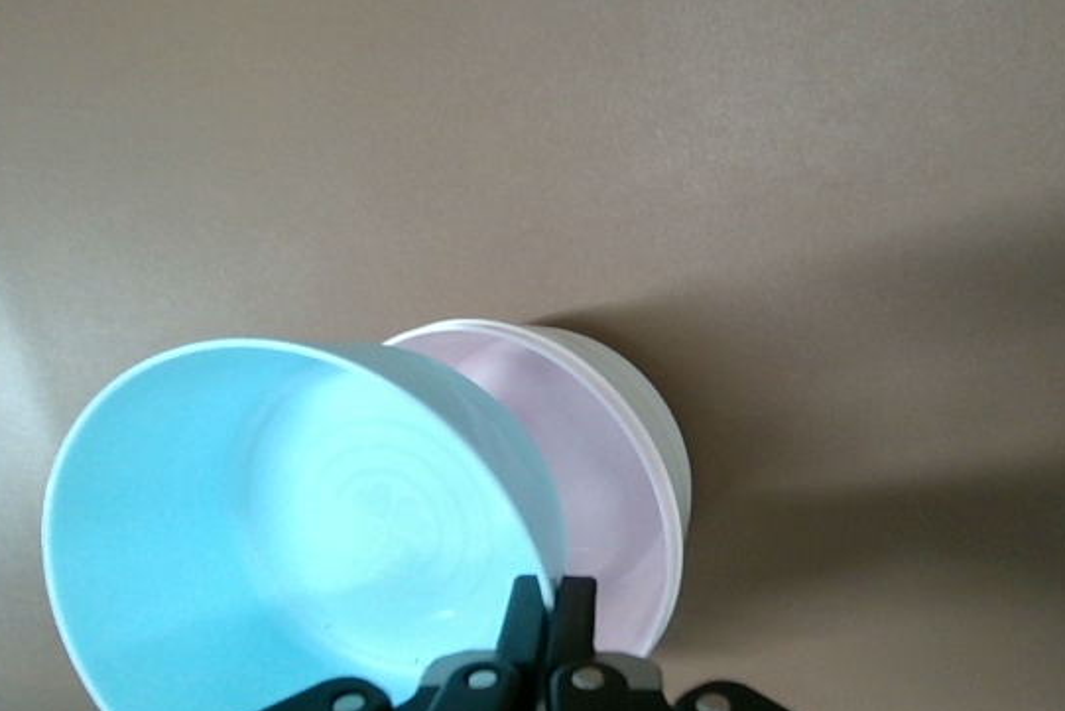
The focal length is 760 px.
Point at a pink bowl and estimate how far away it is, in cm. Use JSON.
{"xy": [595, 461], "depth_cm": 23.4}
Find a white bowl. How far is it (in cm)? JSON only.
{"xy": [654, 410], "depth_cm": 22.2}
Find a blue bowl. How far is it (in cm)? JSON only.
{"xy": [292, 528], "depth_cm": 19.0}
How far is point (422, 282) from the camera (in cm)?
26.7
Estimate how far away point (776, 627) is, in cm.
24.0
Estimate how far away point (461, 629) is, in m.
0.186
